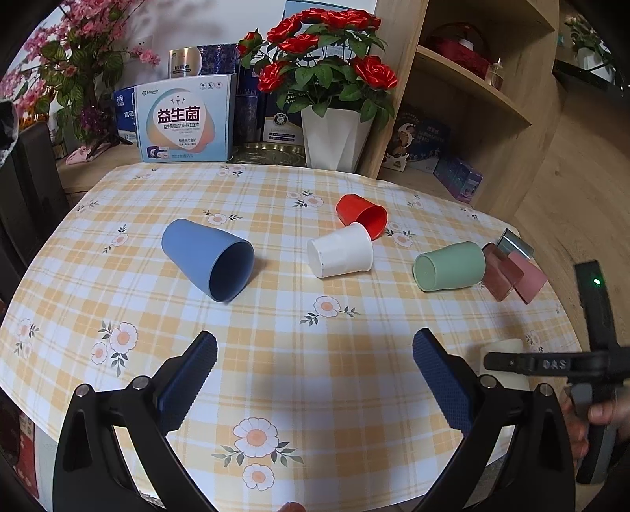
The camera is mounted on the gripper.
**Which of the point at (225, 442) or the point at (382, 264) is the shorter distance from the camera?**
The point at (225, 442).

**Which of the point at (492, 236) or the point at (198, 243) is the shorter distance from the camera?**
The point at (198, 243).

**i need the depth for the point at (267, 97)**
Somewhere near 0.592 metres.

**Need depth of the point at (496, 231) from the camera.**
The point at (496, 231) sits about 0.544 metres away.

